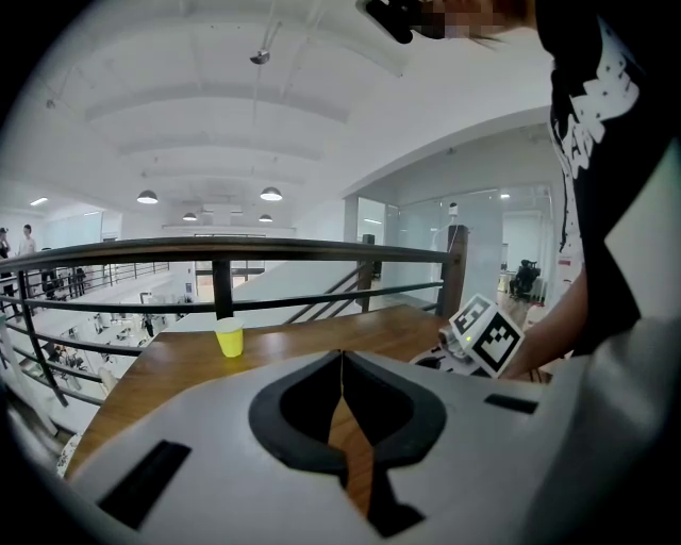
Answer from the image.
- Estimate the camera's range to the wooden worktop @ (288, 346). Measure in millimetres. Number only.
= 396
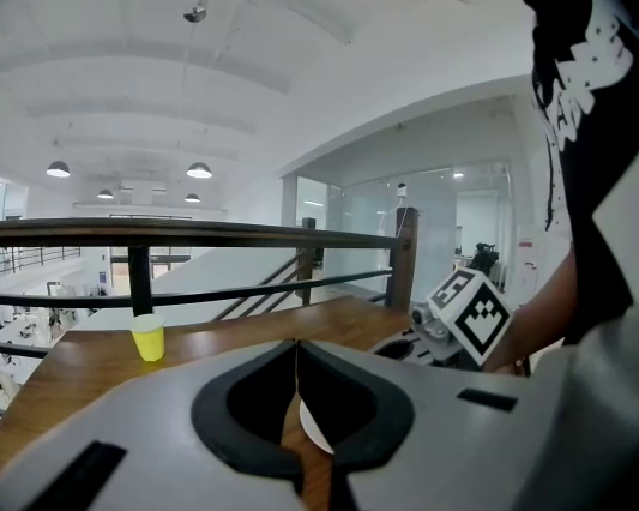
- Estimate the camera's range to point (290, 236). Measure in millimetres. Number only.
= 669
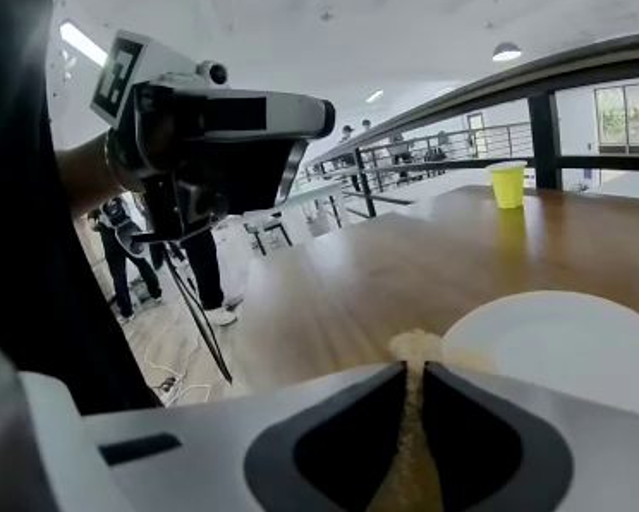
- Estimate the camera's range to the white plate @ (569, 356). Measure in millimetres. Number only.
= 103
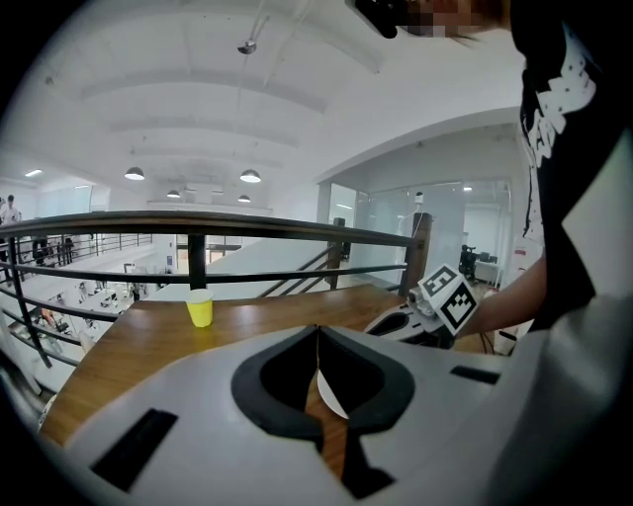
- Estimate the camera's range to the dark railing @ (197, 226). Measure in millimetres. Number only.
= 429
